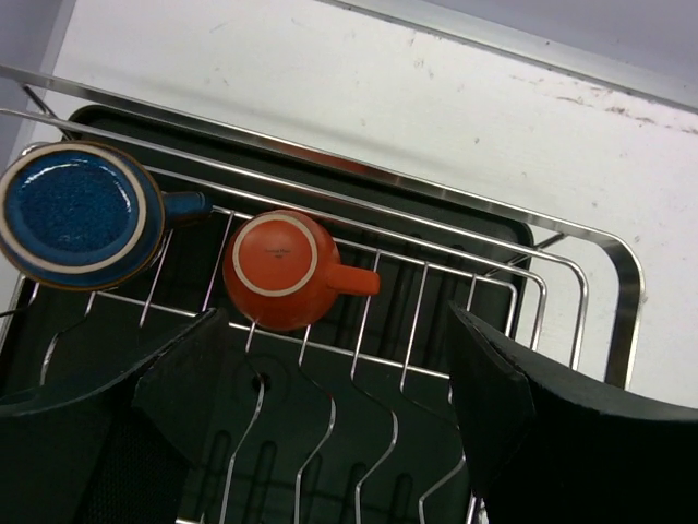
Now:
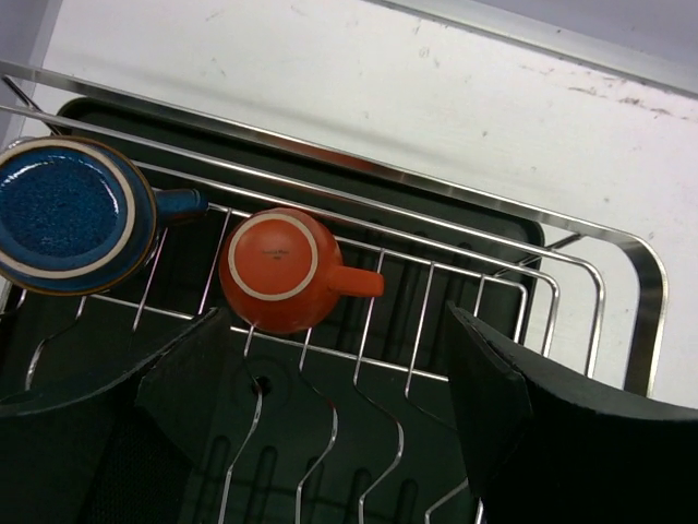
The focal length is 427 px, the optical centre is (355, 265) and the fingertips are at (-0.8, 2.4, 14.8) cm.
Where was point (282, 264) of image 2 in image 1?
[283, 263]
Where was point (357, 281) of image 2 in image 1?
[354, 279]
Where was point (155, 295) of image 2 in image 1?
[160, 293]
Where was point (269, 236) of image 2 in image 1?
[272, 235]
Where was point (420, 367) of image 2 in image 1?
[414, 363]
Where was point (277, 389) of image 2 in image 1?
[276, 385]
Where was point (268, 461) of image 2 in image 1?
[268, 456]
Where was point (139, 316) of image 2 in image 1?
[145, 313]
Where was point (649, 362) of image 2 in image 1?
[627, 359]
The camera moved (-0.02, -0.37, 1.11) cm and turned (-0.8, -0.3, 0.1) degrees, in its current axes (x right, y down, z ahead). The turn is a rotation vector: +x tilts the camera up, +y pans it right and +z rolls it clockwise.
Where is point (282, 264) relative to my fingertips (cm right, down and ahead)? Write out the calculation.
Match in image 1: (283, 263)
Lens distortion: small
Corrected for the turn = (283, 263) rotated by (0.8, 0.3, -0.1) degrees = (285, 257)
Parallax in y = 257 - 264 = -7 px, too small to triangulate
Depth: about 17.9 cm
Right of the camera = (x - centre x) * depth / focal length = (282 - 355) * 17.9 / 427 = -3.1 cm
Down from the camera = (y - centre y) * depth / focal length = (264 - 265) * 17.9 / 427 = 0.0 cm
Offset = (right, down, depth) - fingertips = (-3.1, 0.0, 17.9) - (-0.8, 2.4, 14.8) = (-2.3, -2.4, 3.1) cm
Between the fingers? no
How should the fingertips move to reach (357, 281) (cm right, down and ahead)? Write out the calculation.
Match in image 1: (354, 279)
Lens distortion: small
Corrected for the turn = (354, 279) rotated by (0.8, 0.3, -0.1) degrees = (356, 273)
Parallax in y = 273 - 281 = -8 px, too small to triangulate
Depth: about 20.2 cm
Right of the camera = (x - centre x) * depth / focal length = (357 - 355) * 20.2 / 427 = 0.1 cm
Down from the camera = (y - centre y) * depth / focal length = (281 - 265) * 20.2 / 427 = 0.8 cm
Offset = (right, down, depth) - fingertips = (0.1, 0.8, 20.2) - (-0.8, 2.4, 14.8) = (0.9, -1.6, 5.4) cm
Between the fingers? no
